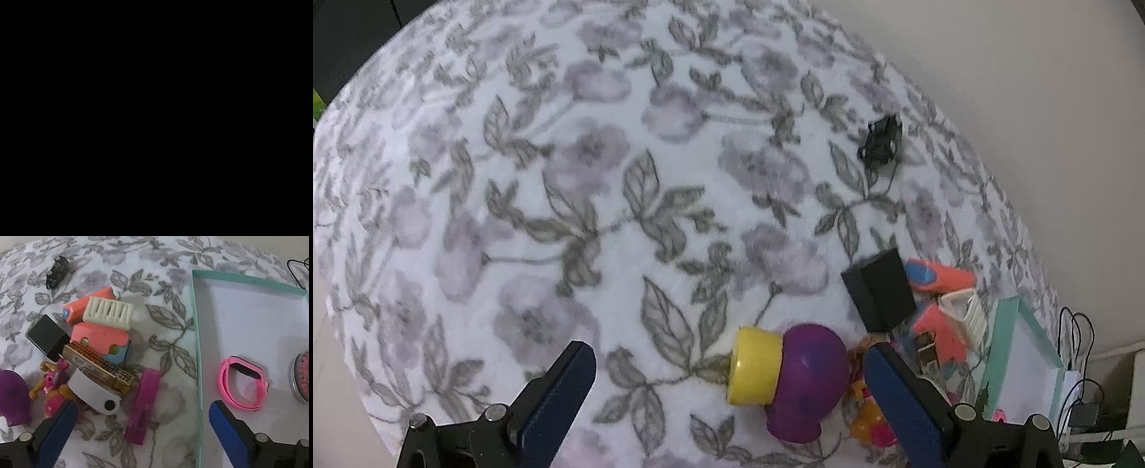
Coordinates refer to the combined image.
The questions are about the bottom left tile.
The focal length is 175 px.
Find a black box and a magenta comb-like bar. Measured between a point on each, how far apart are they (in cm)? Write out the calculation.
Black box: pixel (46, 337), depth ≈ 19.0 cm
Magenta comb-like bar: pixel (142, 404), depth ≈ 16.7 cm
Gap in the image plane ≈ 13.5 cm
Depth gap = 19.0 - 16.7 = 2.3 cm
Total distance = √(gap in the image plane² + depth gap²) = √(13.5² + 2.3²) = 13.7 cm
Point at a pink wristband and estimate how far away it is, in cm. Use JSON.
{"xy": [242, 386], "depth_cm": 16.8}
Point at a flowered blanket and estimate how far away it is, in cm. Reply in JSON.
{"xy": [110, 458], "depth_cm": 15.2}
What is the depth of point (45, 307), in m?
0.24
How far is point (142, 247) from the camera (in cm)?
28.9
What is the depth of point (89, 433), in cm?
16.5
